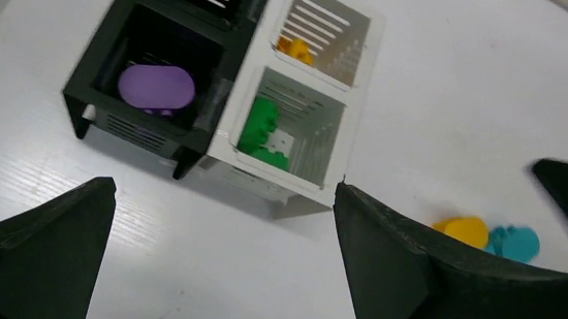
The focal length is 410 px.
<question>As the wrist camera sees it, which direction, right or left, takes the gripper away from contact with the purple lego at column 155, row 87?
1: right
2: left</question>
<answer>1: right</answer>
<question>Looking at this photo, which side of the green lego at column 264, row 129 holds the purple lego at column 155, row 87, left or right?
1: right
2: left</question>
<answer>2: left</answer>
